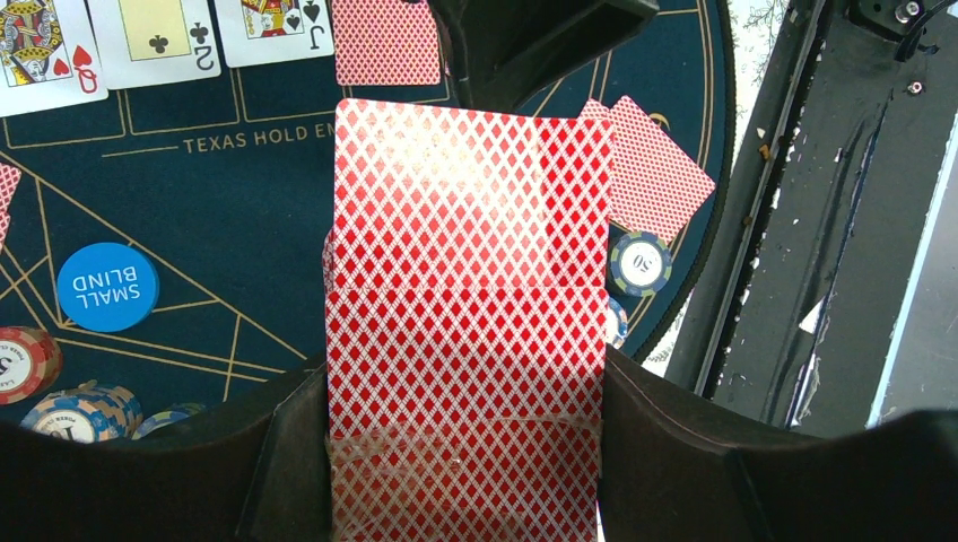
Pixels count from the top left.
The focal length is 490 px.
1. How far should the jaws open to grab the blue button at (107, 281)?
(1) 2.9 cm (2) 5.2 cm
2
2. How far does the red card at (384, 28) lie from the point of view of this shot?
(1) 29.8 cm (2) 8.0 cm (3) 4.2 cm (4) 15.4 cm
1
